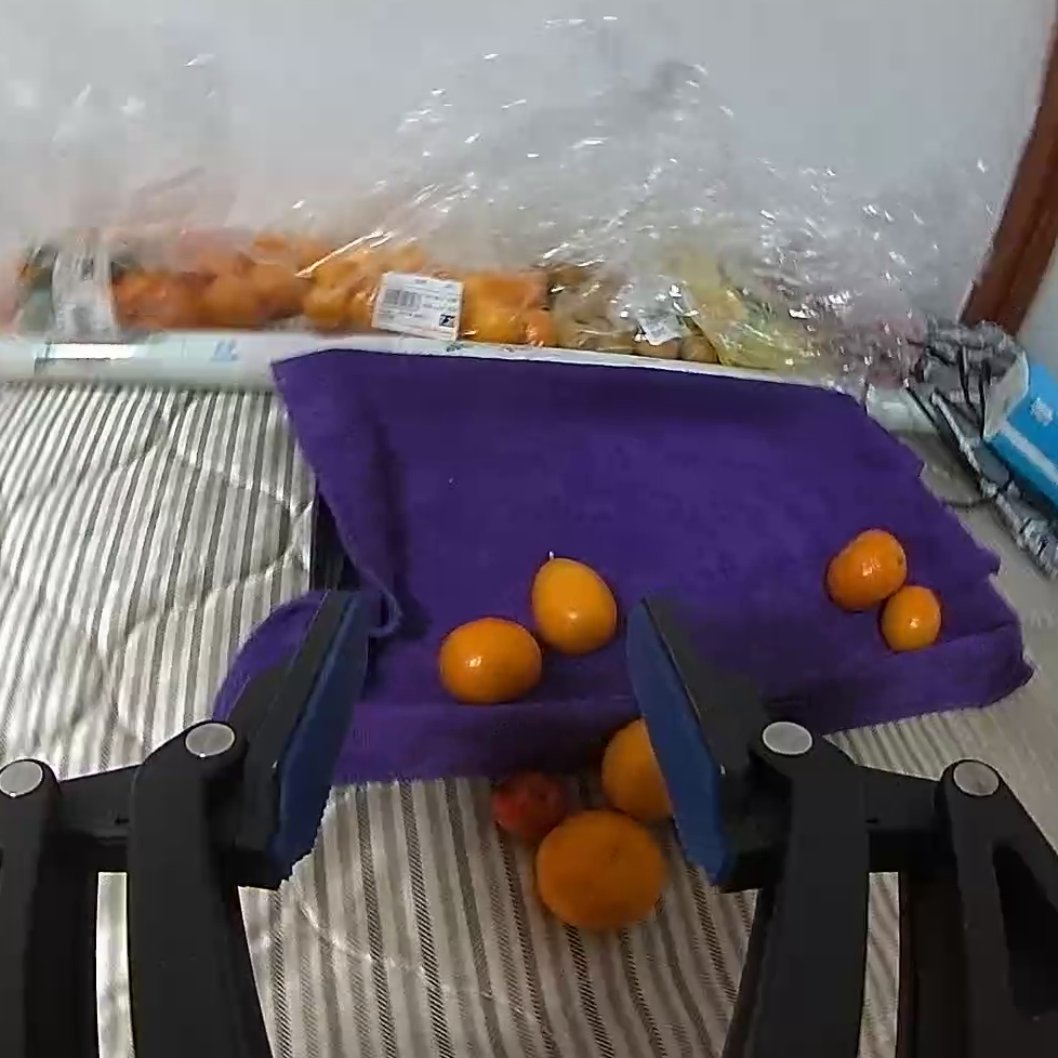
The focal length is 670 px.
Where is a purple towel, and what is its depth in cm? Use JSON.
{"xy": [710, 493], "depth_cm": 34.8}
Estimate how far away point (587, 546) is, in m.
0.305
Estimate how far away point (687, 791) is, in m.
0.077
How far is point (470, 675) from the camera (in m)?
0.217
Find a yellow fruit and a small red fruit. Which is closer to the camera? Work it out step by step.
Yellow fruit: pixel (571, 600), depth ≈ 24.7 cm
Small red fruit: pixel (529, 801), depth ≈ 19.3 cm
Depths: 19.3 < 24.7
Closer to the camera: small red fruit
